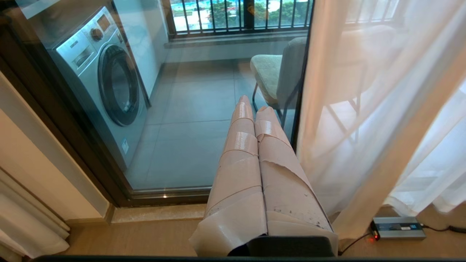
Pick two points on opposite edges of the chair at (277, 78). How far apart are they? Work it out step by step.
True size ≈ 15.0 cm
Endpoints: (254, 75), (297, 82)
Apparent size = sqrt((297 - 254)^2 + (82 - 75)^2) = 44 px
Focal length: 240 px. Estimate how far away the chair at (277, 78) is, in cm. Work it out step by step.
Distance = focal length * true size / apparent size = 240 * 15.0 / 44 = 81.8 cm
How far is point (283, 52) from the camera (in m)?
0.731
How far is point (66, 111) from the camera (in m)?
0.850
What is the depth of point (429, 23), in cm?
57.0
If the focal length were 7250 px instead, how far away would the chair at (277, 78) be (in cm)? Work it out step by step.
Distance = focal length * true size / apparent size = 7250 * 15.0 / 44 = 2471.6 cm
